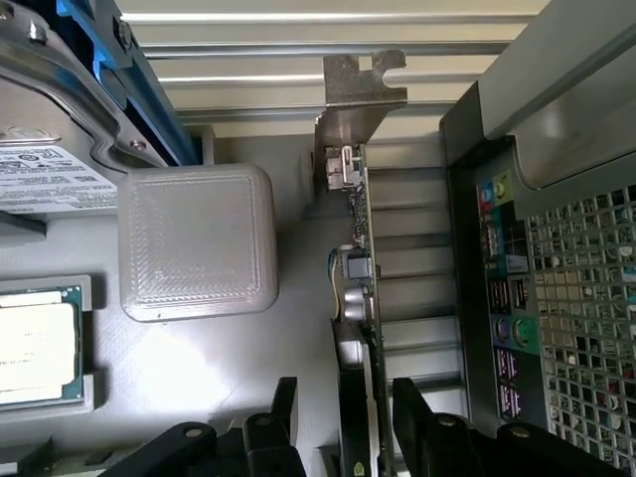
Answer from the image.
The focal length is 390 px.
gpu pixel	(360, 298)
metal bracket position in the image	(360, 93)
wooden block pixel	Wooden block not visible
